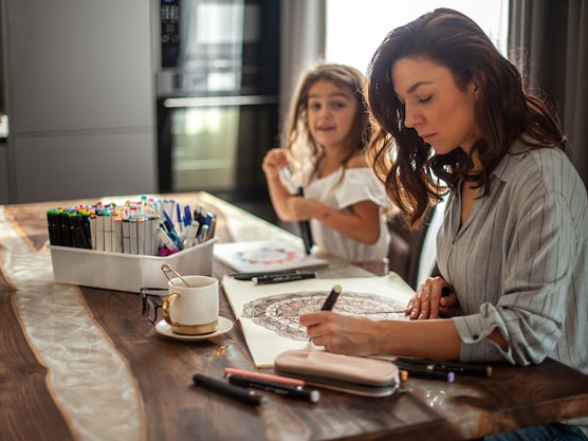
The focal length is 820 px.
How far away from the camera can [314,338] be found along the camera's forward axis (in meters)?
1.30

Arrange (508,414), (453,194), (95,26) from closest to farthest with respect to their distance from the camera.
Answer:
(508,414)
(453,194)
(95,26)

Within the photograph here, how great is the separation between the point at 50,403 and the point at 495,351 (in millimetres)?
656

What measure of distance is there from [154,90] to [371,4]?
1132 millimetres

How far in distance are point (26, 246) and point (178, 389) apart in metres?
1.08

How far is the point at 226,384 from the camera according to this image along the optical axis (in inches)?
45.9

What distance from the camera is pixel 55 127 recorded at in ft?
12.7

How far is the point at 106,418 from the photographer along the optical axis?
43.2 inches

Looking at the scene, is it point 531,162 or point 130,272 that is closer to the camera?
point 531,162

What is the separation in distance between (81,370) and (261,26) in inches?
128

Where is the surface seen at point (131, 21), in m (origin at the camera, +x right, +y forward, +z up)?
(-0.77, 3.90, 0.94)

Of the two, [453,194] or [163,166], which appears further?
[163,166]

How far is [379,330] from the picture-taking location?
50.8 inches

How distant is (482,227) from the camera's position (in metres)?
1.48

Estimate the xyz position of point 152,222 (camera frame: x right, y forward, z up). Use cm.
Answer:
(-29, 169, 0)

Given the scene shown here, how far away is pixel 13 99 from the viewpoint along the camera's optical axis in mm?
3761

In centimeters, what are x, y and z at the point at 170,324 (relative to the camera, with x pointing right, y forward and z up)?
(-21, 138, -17)

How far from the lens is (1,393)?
3.86 feet

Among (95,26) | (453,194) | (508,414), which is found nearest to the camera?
(508,414)

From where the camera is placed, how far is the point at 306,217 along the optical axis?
217 cm

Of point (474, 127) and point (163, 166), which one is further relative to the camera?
point (163, 166)

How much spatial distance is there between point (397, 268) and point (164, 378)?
1364mm

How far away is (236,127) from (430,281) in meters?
2.84
